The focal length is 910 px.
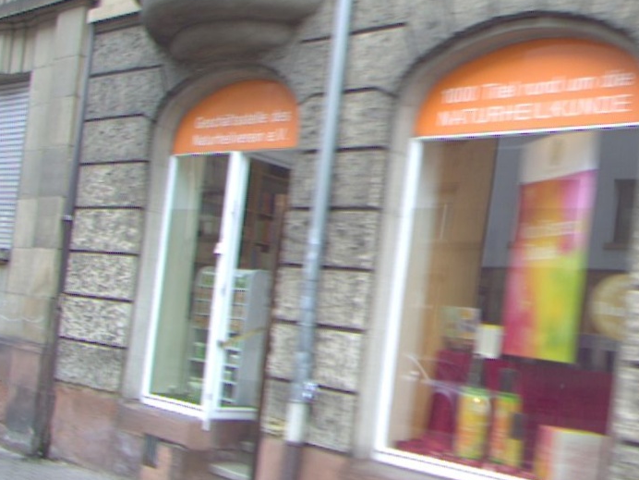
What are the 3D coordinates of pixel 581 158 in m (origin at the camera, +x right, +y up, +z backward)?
(1.54, 0.49, -5.35)

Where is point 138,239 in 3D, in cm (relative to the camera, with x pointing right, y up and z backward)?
(-146, -2, -837)

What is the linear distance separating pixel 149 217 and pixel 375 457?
3302 mm

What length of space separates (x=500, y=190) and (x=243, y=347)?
5.31m

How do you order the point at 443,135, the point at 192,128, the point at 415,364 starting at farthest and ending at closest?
the point at 192,128 > the point at 415,364 > the point at 443,135

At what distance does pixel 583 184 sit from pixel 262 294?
11.6ft

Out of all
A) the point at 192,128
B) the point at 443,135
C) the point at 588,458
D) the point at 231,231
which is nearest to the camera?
the point at 588,458

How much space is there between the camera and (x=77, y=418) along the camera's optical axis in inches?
340

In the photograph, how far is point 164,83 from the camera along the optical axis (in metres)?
8.26

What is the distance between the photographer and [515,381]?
5815mm

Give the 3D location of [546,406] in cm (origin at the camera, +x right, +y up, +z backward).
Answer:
(144, -101, -568)

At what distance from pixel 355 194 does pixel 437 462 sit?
5.84 feet

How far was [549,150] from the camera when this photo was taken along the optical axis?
5733mm

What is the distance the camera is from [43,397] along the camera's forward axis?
9.09 metres

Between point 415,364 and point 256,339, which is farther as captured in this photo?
point 256,339

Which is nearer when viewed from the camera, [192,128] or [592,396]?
[592,396]

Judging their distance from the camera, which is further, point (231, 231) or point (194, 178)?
point (194, 178)

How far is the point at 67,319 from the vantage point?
8945mm

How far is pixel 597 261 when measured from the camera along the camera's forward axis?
11034 millimetres

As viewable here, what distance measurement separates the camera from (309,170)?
660 centimetres

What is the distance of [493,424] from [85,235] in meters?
4.54

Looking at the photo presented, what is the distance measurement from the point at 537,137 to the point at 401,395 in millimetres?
1980

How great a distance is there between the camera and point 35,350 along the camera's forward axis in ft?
30.2
